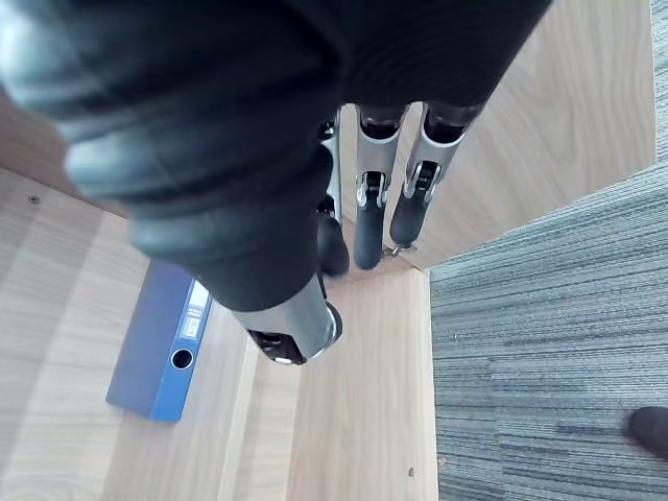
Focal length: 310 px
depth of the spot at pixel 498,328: 65.5 centimeters
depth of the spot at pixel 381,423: 67.3 centimeters
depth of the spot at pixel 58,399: 51.4 centimeters
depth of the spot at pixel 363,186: 14.7 centimeters
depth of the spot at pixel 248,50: 4.3 centimeters
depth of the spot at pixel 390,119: 11.8 centimeters
